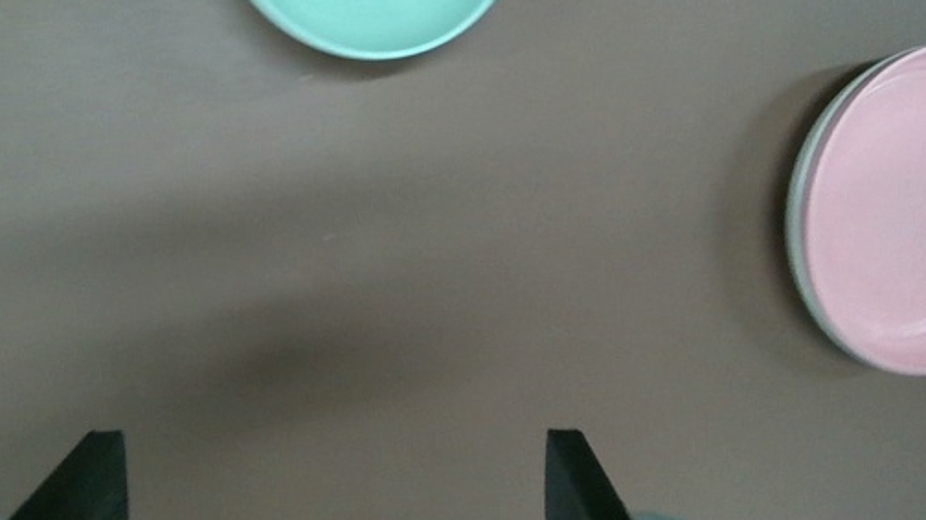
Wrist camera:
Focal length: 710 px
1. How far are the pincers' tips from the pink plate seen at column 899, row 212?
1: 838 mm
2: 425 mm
2
